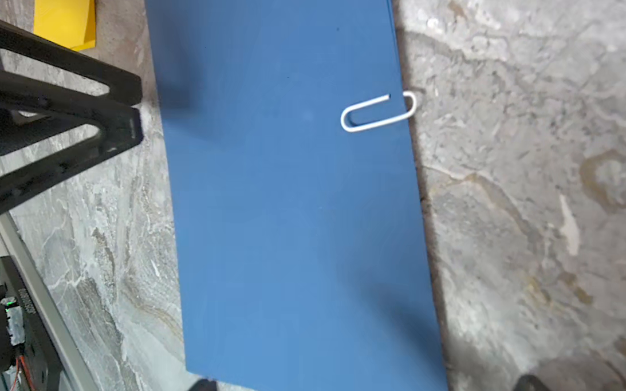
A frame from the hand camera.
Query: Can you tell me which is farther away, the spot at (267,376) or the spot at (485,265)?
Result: spot at (267,376)
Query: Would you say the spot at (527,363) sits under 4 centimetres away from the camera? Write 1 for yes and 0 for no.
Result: 0
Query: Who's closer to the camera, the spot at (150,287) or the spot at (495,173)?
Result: spot at (495,173)
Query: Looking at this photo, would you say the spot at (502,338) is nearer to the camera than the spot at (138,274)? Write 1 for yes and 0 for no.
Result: 1
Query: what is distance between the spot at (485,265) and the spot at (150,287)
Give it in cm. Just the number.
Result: 20.5
